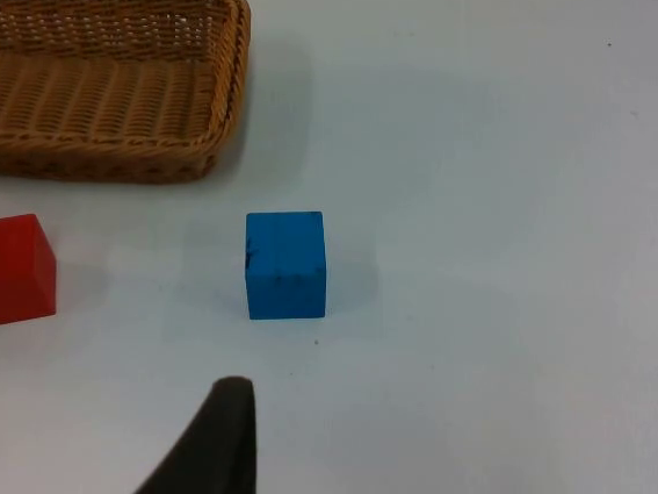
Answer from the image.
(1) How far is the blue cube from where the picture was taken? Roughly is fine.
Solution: ~42 centimeters
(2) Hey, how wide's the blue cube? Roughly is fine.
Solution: ~5 centimeters
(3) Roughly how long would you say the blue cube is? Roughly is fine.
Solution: ~7 centimeters
